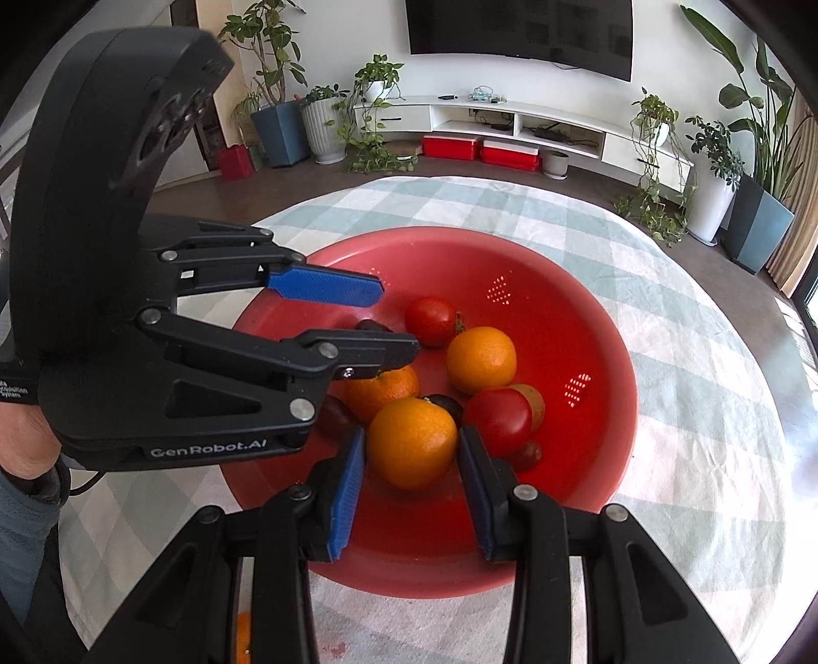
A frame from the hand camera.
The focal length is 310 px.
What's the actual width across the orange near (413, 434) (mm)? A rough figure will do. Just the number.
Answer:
33
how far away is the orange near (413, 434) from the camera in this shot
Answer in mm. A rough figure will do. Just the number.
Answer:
109
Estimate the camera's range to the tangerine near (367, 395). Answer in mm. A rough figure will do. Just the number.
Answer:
151
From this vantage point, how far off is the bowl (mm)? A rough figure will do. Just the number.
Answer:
96
